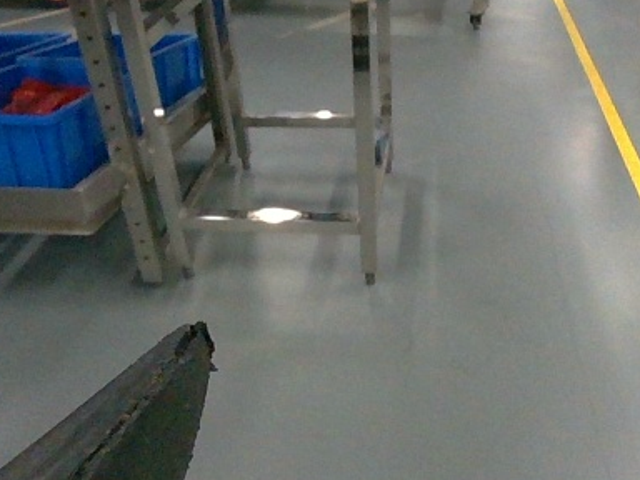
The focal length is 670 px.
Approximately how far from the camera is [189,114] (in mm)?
2020

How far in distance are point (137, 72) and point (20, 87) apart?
0.556 meters

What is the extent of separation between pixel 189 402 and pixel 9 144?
1486mm

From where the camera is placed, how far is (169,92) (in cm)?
202.1

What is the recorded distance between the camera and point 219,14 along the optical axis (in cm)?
194.4

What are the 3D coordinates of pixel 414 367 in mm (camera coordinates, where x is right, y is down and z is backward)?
(203, 273, -1446)

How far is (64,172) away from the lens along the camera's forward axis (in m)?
1.463

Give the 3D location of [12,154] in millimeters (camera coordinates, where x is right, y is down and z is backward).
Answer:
(-618, -178, -1448)

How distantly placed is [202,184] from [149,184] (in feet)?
1.357

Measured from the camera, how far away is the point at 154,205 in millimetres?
1673

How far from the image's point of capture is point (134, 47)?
55.36 inches

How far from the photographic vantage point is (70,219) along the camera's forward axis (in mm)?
1481

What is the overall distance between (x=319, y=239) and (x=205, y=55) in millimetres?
651

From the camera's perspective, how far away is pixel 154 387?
0.087 metres

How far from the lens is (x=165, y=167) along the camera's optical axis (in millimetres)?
1586

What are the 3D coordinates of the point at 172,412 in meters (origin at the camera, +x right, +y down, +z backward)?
(-0.018, 0.022, -0.091)
